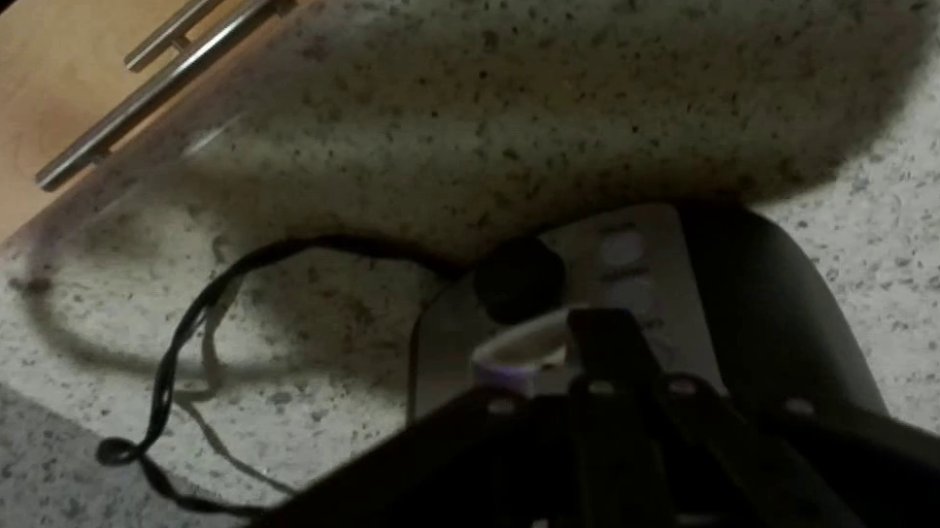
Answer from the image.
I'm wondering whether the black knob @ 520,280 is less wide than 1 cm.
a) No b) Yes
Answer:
a)
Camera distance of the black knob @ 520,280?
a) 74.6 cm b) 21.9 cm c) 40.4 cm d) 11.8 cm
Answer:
b)
